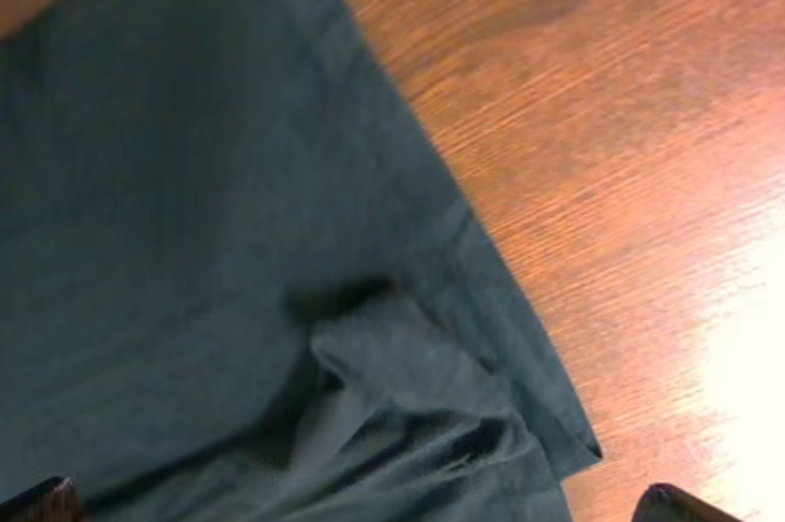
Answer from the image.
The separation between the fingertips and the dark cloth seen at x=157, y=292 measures 251 millimeters.
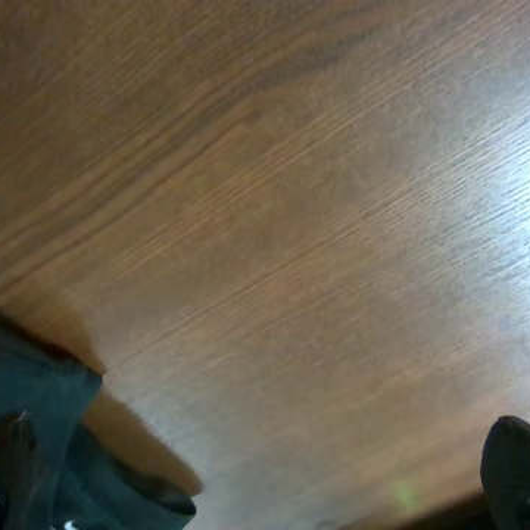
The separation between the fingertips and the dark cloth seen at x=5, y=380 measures 251 millimeters.
